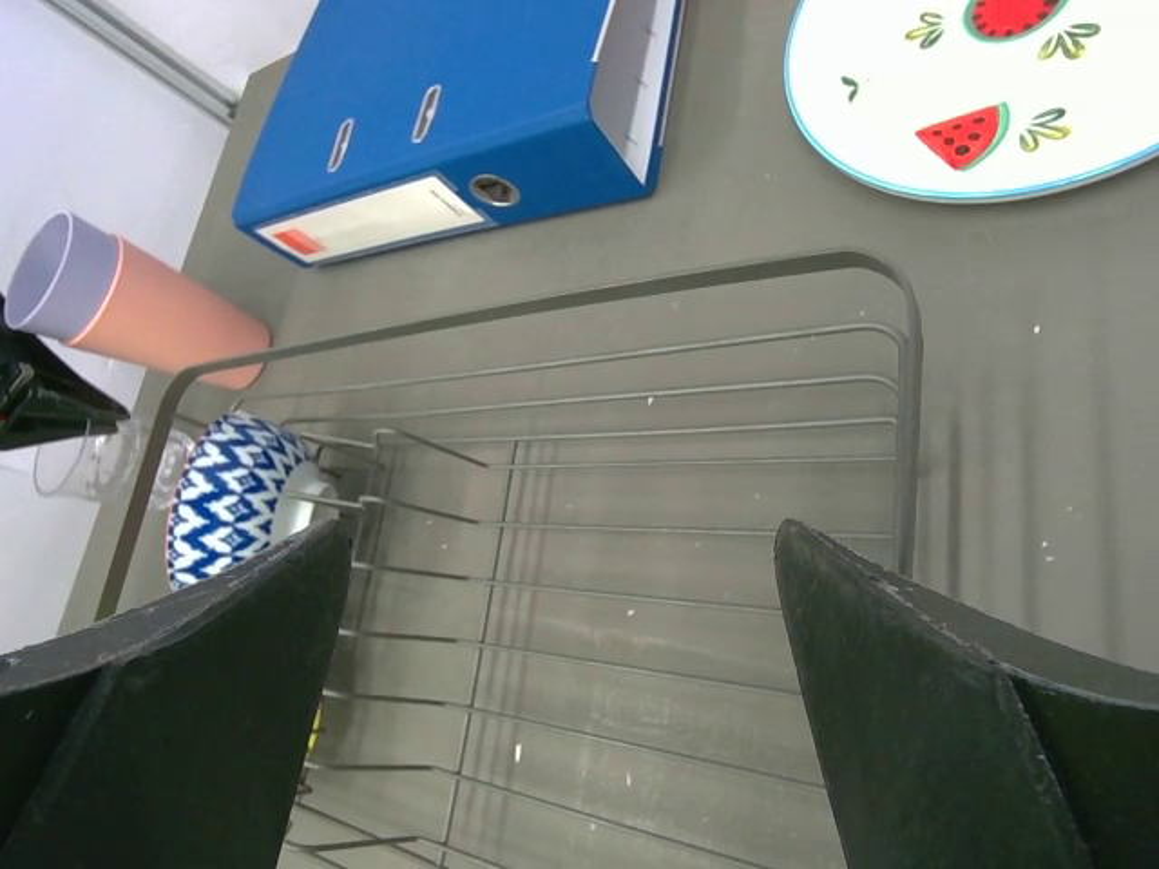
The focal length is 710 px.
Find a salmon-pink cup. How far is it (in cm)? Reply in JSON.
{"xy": [86, 288], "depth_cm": 46.5}
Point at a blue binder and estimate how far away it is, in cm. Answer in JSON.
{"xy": [428, 118], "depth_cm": 41.5}
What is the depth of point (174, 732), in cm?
8.4
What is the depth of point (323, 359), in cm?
53.6
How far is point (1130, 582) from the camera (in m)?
0.234
